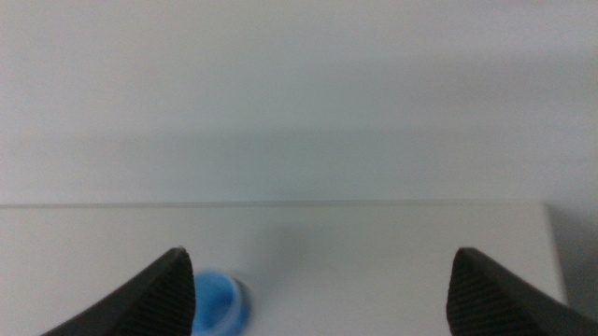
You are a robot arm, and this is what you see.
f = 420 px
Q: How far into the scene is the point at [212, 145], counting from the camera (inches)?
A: around 18.5 in
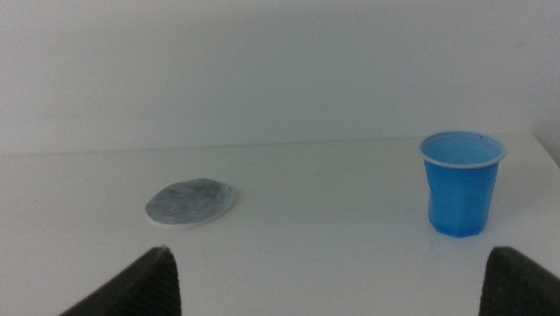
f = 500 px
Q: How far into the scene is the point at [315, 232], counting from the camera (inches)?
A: around 18.6 in
